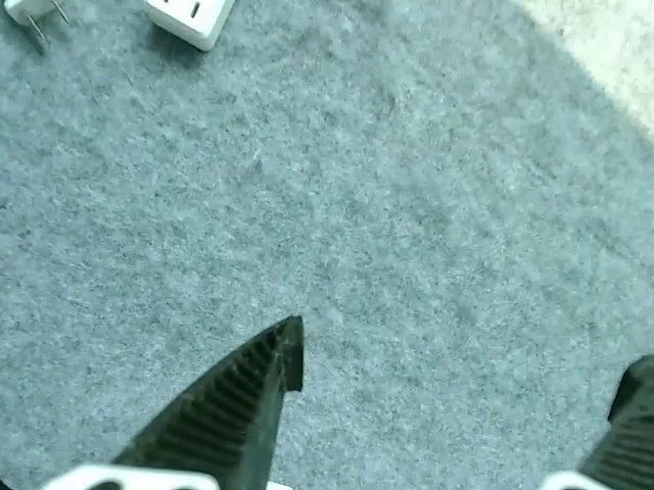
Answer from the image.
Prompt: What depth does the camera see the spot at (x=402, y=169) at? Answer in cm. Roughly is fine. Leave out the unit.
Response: 23

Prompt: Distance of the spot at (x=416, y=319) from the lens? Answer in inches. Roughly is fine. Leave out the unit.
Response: 9

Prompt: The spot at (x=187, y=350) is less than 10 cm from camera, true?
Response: Nope.

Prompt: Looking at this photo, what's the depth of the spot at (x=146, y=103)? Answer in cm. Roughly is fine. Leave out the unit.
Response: 21

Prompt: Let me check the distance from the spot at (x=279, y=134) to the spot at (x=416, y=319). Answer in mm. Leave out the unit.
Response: 112

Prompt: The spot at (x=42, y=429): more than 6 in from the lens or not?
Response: Yep.

